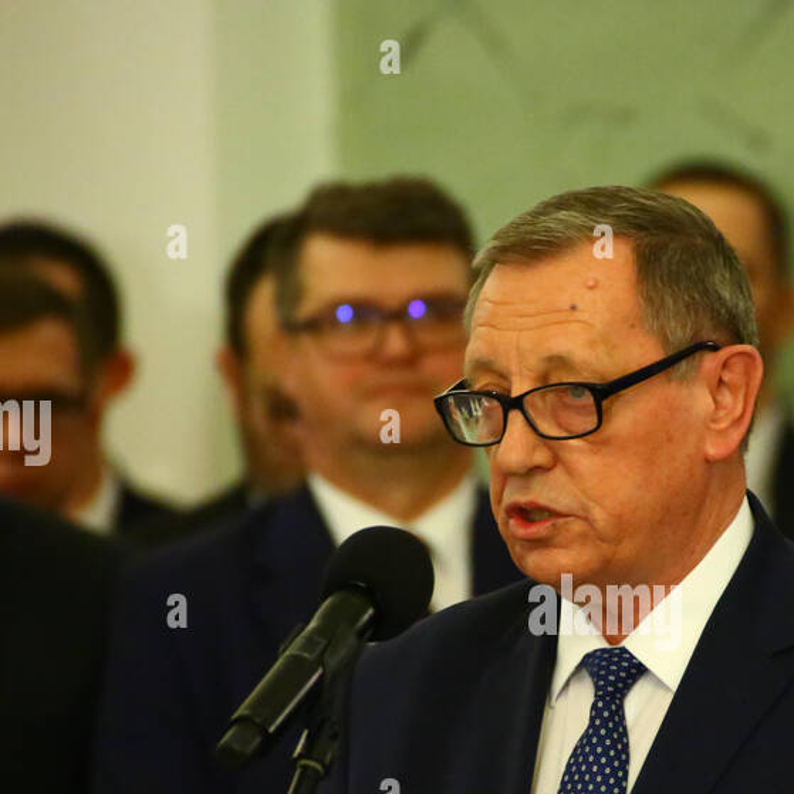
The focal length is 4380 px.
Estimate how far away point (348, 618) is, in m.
4.35
